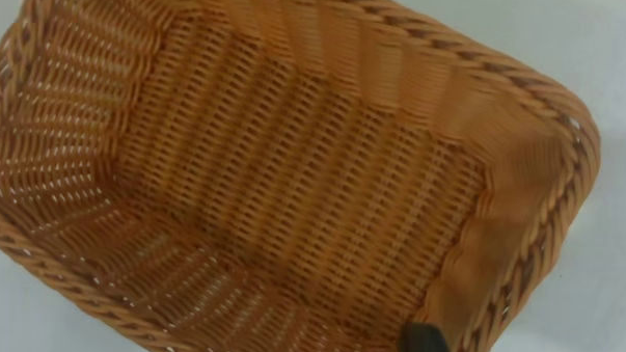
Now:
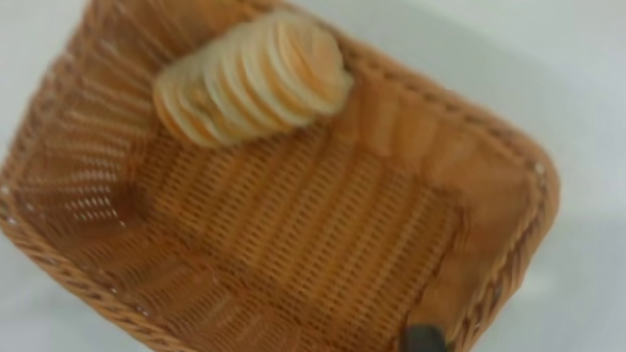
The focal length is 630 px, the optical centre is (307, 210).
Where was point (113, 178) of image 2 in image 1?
[93, 151]
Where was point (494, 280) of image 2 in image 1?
[524, 258]
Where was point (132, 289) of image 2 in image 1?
[117, 278]
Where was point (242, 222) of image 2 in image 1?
[237, 194]
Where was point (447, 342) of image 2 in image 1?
[471, 332]
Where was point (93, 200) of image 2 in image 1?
[73, 178]
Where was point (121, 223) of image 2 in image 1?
[106, 201]
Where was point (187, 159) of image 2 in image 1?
[173, 126]
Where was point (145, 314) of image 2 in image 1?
[132, 305]
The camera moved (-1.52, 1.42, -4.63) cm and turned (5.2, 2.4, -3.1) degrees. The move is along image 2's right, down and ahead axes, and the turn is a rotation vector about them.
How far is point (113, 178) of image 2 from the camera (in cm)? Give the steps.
Match in image 1: (93, 151)
Lens distortion: small
Without the rotation = (93, 151) rotated by (-5.2, -2.4, 3.1) degrees = (66, 196)
Parallax in x = 66 − 113 = -47 px
Pixels from centre = 66 − 307 = -241 px
Depth = (focal length × move right − pixels from centre × move ahead) ÷ parallax = (630 × (-1.52) − (-241) × (-4.63)) ÷ (-47) = (-957.6 − 1115.83) ÷ (-47) = -2073.43 ÷ (-47) = 44.1 cm
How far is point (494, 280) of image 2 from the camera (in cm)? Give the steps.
Match in image 1: (524, 258)
Lens distortion: small
Without the rotation = (524, 258) rotated by (-5.2, -2.4, 3.1) degrees = (493, 326)
Parallax in y = 326 − 280 = 46 px
Pixels from centre = 326 − 210 = 116 px
Depth = (focal length × move down − pixels from centre × move ahead) ÷ parallax = (630 × 1.42 − 116 × (-4.63)) ÷ 46 = (894.6 − (-537.08)) ÷ 46 = 1431.68 ÷ 46 = 31.1 cm
